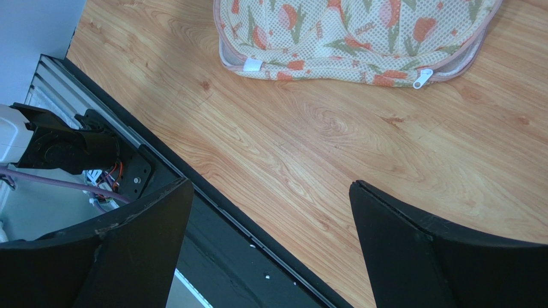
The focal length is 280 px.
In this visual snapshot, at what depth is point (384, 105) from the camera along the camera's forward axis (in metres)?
0.30

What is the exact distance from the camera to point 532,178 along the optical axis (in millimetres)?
252

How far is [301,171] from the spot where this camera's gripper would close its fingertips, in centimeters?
20.1

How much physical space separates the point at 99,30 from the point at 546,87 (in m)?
0.65

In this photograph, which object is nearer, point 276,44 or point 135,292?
point 135,292

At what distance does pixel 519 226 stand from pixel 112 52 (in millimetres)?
624

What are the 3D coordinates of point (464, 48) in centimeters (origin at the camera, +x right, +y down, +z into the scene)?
(18.6, -10.0, 26.1)

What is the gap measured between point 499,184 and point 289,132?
0.22 meters

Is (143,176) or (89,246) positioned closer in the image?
(89,246)

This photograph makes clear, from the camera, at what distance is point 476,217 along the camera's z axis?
27.0 centimetres

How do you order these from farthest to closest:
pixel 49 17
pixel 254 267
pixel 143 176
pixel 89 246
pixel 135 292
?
pixel 49 17 → pixel 143 176 → pixel 254 267 → pixel 135 292 → pixel 89 246

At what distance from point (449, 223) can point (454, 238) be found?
0.02 metres

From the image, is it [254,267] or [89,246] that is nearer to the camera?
[89,246]

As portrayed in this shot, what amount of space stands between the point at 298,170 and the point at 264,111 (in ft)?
0.29

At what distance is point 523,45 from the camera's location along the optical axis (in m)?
0.26

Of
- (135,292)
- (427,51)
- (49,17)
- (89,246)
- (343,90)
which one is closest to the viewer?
(89,246)

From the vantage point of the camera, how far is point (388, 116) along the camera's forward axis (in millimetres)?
303

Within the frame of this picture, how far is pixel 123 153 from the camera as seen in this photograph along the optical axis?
0.47m

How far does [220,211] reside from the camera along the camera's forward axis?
397 mm

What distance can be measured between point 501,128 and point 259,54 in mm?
276

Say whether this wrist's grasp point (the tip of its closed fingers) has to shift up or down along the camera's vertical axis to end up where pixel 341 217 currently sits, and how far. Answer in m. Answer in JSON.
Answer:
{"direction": "down", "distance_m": 0.059}

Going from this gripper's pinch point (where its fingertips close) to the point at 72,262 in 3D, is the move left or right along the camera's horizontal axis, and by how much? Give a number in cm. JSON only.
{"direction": "left", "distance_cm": 4.4}

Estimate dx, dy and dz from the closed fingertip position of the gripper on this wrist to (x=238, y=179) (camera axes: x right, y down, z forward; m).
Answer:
(-0.044, 0.019, 0.235)

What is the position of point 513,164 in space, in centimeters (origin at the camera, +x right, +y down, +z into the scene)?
(23.0, 1.1, 25.8)

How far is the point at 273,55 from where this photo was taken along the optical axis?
347mm

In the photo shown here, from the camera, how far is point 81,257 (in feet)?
0.21

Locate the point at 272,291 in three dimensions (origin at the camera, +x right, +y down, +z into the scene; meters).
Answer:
(0.002, 0.181, 0.360)
